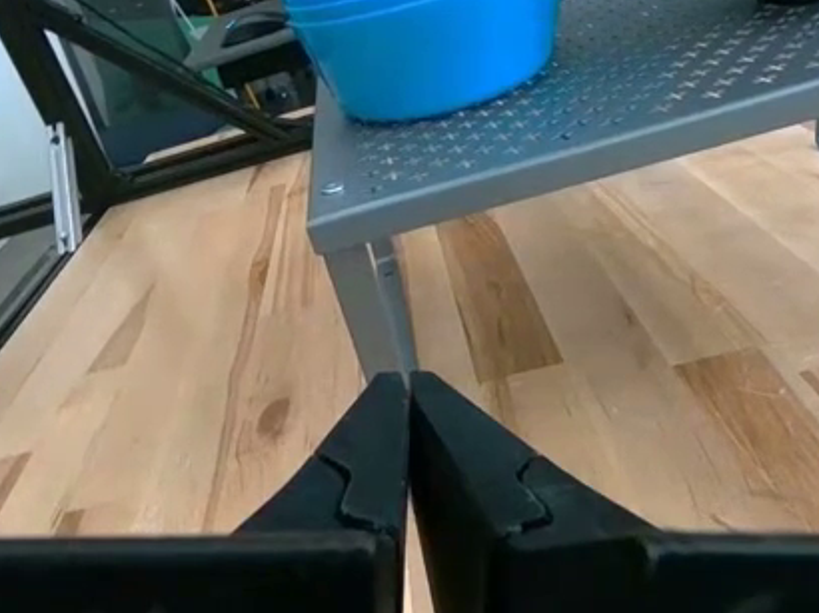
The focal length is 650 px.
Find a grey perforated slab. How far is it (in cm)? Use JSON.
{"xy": [690, 68], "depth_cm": 23.4}
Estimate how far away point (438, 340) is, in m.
0.37
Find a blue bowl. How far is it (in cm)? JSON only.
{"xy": [428, 56], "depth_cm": 23.9}
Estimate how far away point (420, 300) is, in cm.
41.1
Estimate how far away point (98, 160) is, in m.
0.74
